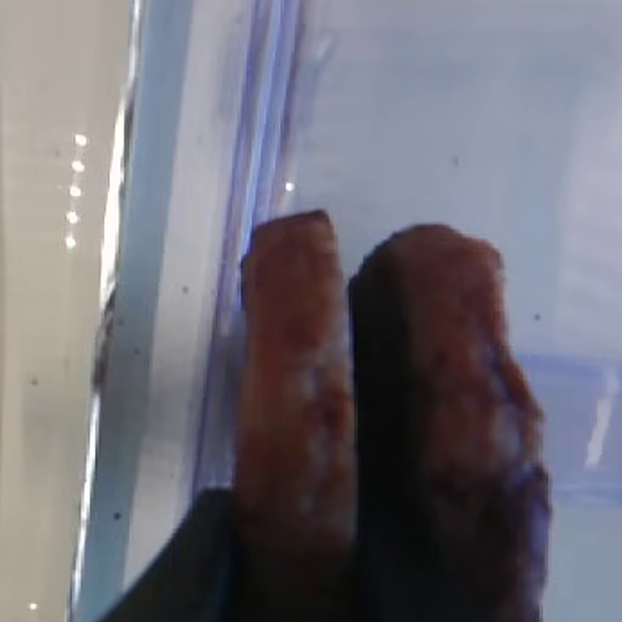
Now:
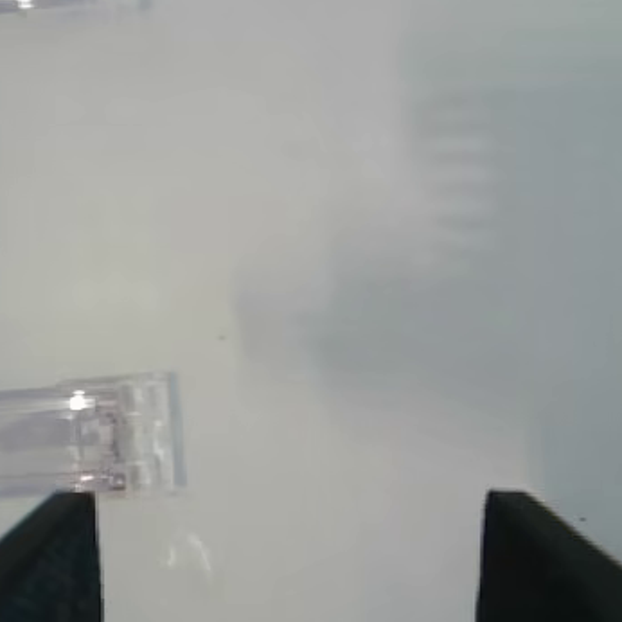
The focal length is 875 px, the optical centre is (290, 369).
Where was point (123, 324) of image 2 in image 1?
out of view
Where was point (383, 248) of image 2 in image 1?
out of view
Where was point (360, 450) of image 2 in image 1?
out of view
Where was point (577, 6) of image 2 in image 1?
out of view
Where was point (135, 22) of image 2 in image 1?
out of view
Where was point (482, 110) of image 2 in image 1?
out of view
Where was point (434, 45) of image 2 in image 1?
out of view
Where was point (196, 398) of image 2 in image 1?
out of view
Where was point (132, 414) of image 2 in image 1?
out of view
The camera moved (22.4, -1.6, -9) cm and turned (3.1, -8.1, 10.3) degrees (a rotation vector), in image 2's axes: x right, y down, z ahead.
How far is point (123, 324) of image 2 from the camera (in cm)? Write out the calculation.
Same point in image 1: out of view, so can't triangulate
Depth: about 27.7 cm
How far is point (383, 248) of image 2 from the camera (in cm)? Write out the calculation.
Same point in image 1: out of view, so can't triangulate
Depth: about 27.3 cm
